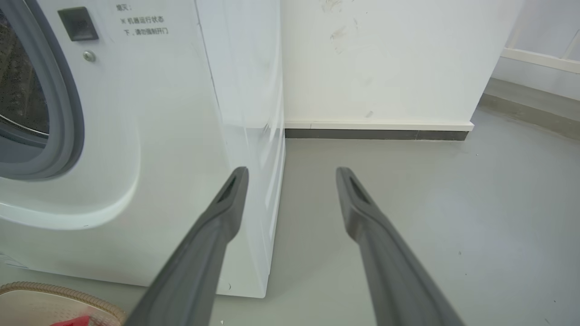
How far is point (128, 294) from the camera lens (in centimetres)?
45.2

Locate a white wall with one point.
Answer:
(385, 58)

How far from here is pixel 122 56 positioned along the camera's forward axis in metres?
0.151

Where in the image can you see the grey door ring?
(68, 113)

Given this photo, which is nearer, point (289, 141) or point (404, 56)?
point (404, 56)

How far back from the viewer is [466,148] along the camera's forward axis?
806 millimetres

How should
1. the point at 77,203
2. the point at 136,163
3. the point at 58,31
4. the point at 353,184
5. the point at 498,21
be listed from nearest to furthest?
the point at 353,184 < the point at 58,31 < the point at 136,163 < the point at 77,203 < the point at 498,21

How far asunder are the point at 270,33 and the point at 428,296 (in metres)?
0.465

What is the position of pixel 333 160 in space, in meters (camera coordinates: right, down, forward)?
(0.158, -0.001, 0.791)

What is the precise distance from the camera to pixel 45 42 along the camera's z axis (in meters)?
0.168

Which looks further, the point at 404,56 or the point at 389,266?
the point at 404,56

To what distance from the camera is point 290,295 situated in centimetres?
45.2

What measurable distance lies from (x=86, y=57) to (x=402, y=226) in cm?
65.3

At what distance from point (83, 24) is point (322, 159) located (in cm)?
70.4

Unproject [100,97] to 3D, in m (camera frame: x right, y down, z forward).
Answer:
(-0.168, -0.056, 0.196)

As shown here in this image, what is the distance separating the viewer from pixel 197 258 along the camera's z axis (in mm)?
66

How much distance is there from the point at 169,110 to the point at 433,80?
81.0 cm

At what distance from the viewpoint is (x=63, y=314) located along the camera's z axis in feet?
1.191

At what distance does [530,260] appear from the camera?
1.567 ft
